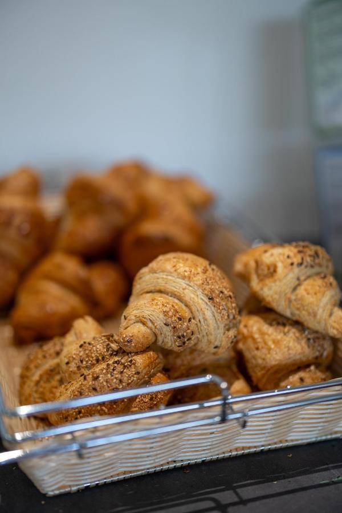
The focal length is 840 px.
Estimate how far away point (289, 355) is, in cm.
62.2
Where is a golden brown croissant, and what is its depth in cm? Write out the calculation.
Position in the image: (77, 372)
Endpoints: (21, 369), (167, 378)
Span in pixels = sqrt((167 - 21)^2 + (378 - 369)^2) = 146 px
Real span ≈ 10.4 cm
Distance from the camera = focal length * real span / span in pixels = 840 * 10.4 / 146 = 59.8 cm
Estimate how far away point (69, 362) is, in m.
0.60
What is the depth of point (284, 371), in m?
0.63
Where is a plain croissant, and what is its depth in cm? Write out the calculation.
Position in the image: (179, 306)
Endpoints: (123, 312), (235, 301)
Span in pixels = sqrt((235 - 123)^2 + (312 - 301)^2) = 113 px
Real span ≈ 8.1 cm
Distance from the camera = focal length * real span / span in pixels = 840 * 8.1 / 113 = 60.2 cm
